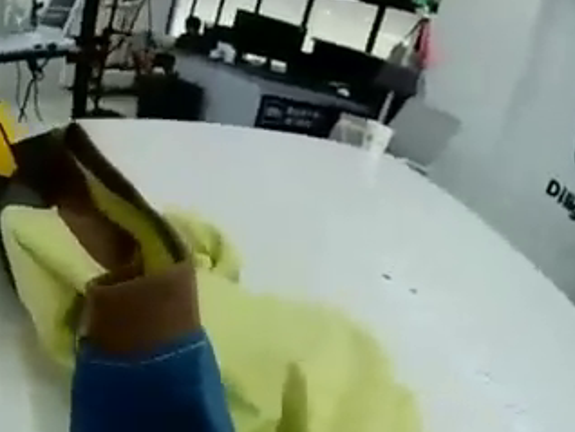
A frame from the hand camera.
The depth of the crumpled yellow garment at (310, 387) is 6.4 inches.
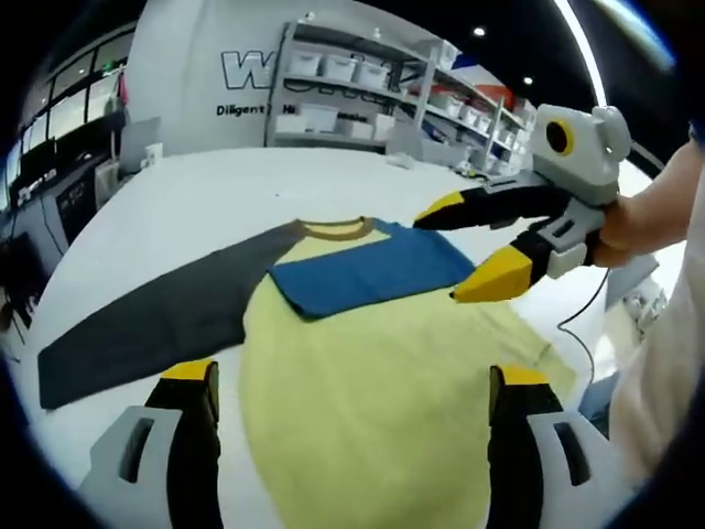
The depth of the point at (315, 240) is 13.1 inches.
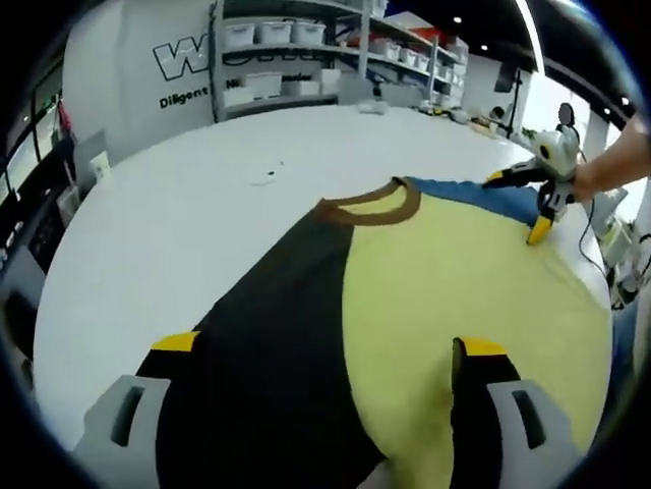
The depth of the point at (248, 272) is 6.3 inches.
